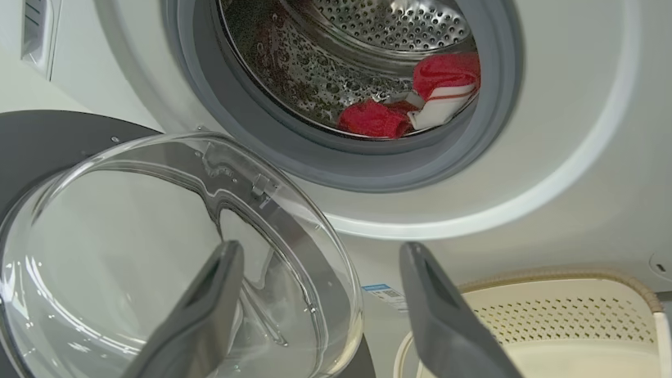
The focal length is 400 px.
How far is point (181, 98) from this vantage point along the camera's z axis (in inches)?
17.37

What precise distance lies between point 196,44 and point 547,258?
1.407 feet

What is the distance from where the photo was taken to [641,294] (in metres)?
0.368

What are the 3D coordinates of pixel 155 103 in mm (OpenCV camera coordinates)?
(-206, -98, 453)

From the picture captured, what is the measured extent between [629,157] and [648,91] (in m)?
0.063

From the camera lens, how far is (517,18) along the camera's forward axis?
283 mm

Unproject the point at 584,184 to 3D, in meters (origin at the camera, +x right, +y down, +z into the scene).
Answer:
(0.210, -0.003, 0.356)

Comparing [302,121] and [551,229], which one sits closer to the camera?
[551,229]

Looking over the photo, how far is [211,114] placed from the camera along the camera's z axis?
44.5cm

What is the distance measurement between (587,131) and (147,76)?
1.364ft

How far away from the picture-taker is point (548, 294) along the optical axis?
464 millimetres

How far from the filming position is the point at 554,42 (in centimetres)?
28.8

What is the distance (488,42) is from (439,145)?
5.48 inches

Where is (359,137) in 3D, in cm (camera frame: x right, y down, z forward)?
(3.0, -6.6, 52.5)

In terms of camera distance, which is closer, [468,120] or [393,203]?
[468,120]

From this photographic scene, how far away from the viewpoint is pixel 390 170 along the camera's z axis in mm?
461

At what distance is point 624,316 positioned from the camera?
43.4 centimetres

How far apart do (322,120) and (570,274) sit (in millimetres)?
337

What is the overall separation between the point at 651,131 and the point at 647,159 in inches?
1.19

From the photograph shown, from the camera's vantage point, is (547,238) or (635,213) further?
(547,238)

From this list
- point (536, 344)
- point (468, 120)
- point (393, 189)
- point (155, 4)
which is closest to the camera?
point (155, 4)

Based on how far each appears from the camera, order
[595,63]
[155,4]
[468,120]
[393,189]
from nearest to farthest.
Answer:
[595,63] → [155,4] → [468,120] → [393,189]

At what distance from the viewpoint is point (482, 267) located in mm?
508
